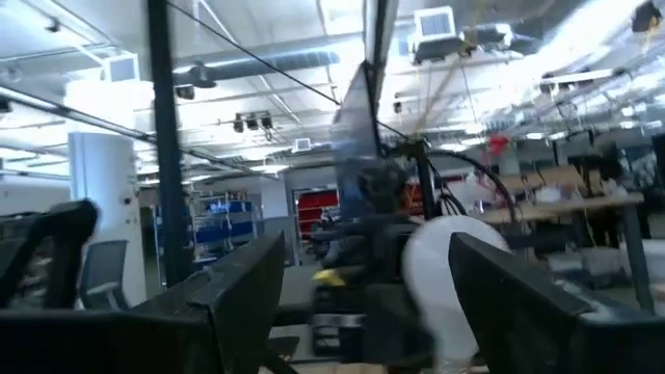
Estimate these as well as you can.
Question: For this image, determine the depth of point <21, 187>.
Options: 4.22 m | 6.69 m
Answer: 4.22 m

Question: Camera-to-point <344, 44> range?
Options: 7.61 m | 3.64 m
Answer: 3.64 m

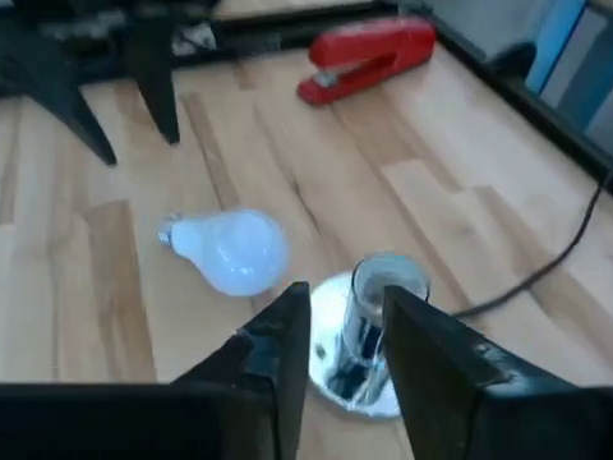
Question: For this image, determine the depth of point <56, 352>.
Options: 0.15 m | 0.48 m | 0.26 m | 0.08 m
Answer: 0.26 m

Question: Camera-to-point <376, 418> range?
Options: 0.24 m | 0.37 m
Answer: 0.24 m

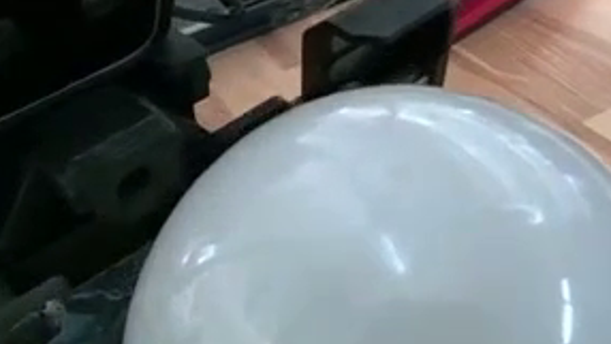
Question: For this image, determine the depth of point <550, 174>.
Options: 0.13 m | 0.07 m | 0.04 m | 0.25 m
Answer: 0.07 m

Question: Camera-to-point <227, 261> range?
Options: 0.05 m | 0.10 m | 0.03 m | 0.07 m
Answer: 0.07 m

